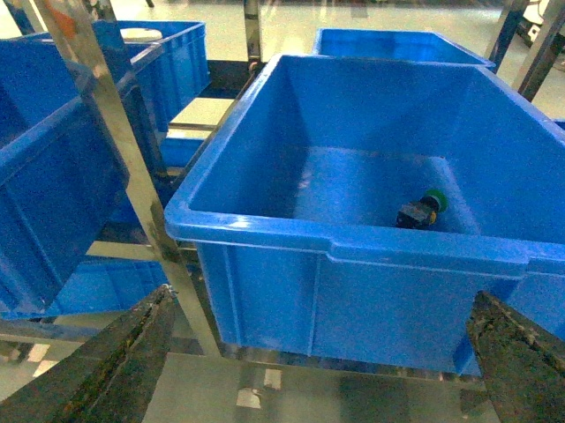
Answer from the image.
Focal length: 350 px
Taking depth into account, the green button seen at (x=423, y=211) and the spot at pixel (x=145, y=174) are 35.6 cm apart.
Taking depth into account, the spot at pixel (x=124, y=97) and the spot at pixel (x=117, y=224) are 24.3 cm apart.
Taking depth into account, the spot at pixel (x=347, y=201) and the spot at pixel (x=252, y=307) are 31.7 cm apart.
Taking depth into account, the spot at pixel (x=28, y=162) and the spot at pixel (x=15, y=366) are 103.4 cm apart.
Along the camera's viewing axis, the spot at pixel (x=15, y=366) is 105.9 cm out.
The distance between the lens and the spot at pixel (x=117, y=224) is 51.0 cm.
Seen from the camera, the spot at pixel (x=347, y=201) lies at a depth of 57.2 cm.
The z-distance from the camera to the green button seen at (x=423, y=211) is 48.5 cm.
